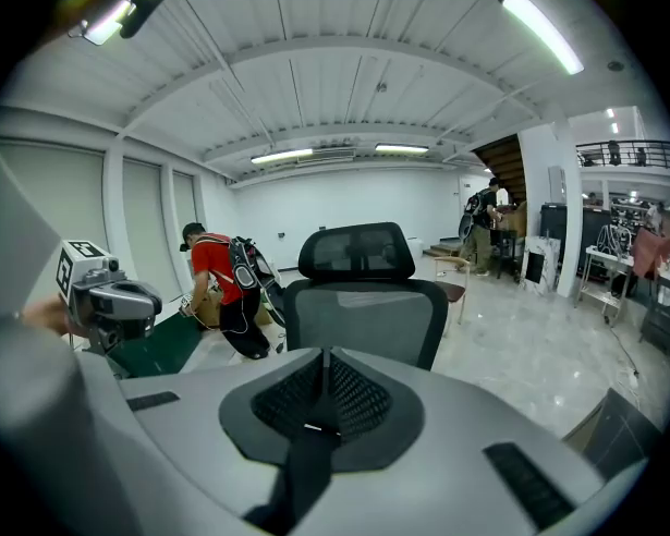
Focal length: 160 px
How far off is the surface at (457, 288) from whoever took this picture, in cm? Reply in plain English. The camera is separated from the surface at (457, 288) by 142.2 cm.
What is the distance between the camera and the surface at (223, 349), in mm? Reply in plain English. The z-distance from the camera to the surface at (223, 349) is 1494 mm.
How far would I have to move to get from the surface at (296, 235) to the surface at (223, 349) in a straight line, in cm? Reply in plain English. The surface at (223, 349) lies at a distance from the surface at (296, 235) of about 334.2 cm.
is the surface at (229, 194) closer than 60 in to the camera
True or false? False.
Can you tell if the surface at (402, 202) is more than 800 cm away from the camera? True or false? False.
